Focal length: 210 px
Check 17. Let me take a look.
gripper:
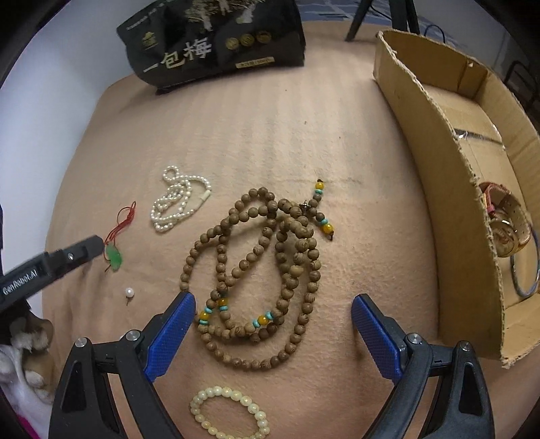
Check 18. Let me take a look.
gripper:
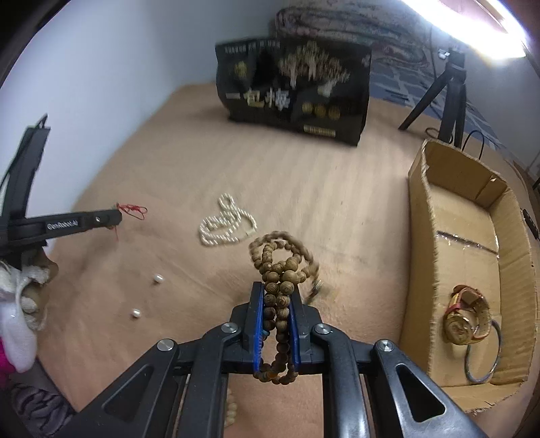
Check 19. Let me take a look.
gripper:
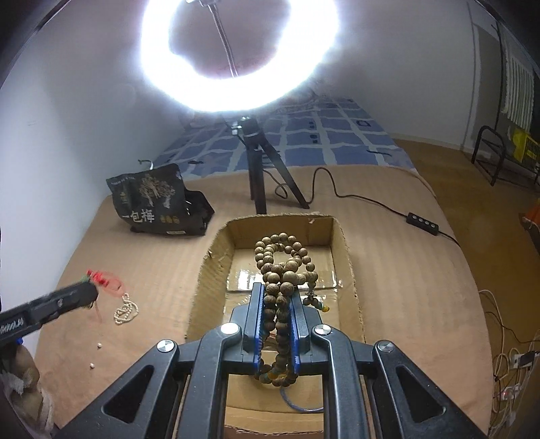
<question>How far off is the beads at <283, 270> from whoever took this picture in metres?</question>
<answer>0.123</answer>
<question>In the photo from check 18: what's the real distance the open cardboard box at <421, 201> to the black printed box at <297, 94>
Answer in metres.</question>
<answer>0.212</answer>
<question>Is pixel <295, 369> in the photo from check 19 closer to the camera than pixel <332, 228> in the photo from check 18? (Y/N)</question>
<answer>Y</answer>
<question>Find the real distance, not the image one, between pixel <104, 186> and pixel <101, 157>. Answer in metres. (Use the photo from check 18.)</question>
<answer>0.119</answer>
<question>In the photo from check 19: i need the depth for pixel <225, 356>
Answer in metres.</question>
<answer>0.067</answer>
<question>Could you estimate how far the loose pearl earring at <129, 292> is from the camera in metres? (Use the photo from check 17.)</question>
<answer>0.144</answer>
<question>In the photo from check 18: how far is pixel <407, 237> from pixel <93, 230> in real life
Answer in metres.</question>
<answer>0.427</answer>
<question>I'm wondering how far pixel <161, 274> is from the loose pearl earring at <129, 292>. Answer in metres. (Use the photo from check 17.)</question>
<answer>0.041</answer>
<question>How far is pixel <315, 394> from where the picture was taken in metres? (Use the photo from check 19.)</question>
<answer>0.174</answer>
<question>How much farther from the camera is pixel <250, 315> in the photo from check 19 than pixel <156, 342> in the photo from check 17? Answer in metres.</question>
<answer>0.023</answer>
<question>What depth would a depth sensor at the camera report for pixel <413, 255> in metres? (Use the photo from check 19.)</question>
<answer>0.283</answer>
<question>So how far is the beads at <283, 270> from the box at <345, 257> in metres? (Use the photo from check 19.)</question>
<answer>0.144</answer>
